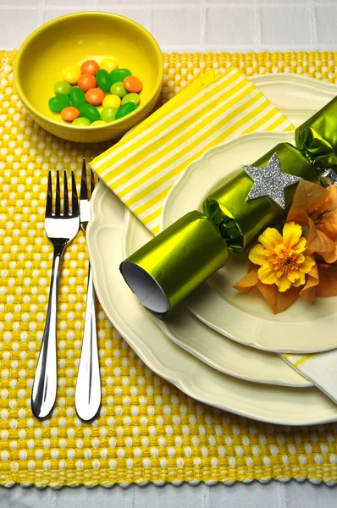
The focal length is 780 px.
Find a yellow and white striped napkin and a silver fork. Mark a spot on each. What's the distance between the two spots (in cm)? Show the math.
Yellow and white striped napkin: at (182, 139), depth: about 59.8 cm
Silver fork: at (90, 332), depth: about 55.0 cm
Offset across the image: about 15.8 cm
Depth offset = 59.8 - 55.0 = 4.8 cm
Total distance = sqrt(offset across the image^2 + depth offset^2) = sqrt(15.8^2 + 4.8^2) = 16.5 cm
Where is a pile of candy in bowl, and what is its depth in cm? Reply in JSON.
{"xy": [96, 93], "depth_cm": 64.1}
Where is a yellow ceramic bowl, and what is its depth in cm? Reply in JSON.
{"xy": [80, 49], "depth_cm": 67.4}
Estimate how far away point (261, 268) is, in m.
0.53
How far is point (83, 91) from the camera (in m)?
0.65
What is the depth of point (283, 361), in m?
0.52
